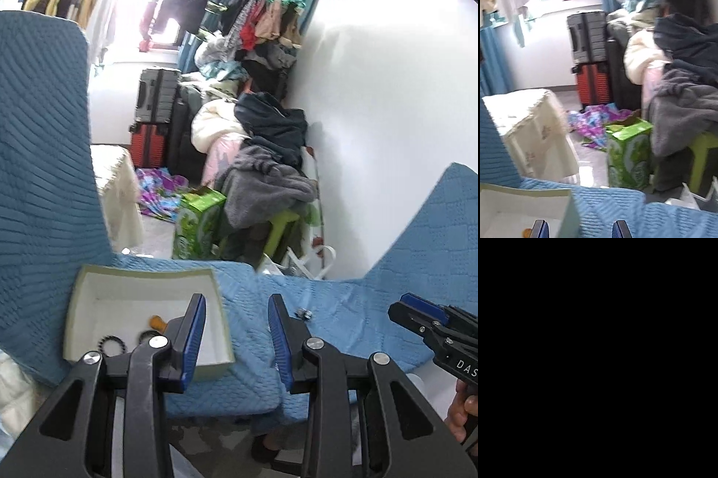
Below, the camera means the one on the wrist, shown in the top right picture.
further back: the point at (x=569, y=74) or the green carton near (x=627, y=152) ... The point at (x=569, y=74).
farther of the point at (x=642, y=115) and the shallow white box near (x=568, y=217) ... The point at (x=642, y=115).
further back: the point at (x=625, y=48) or the point at (x=669, y=69) ... The point at (x=625, y=48).
the point at (x=631, y=165)-to-point at (x=566, y=48) depth gap ... 132.9 cm.
real distance the shallow white box near (x=568, y=217) to the green carton near (x=627, y=152) ... 55.5 cm.
range to the point at (x=559, y=188) ... 56.1 cm.
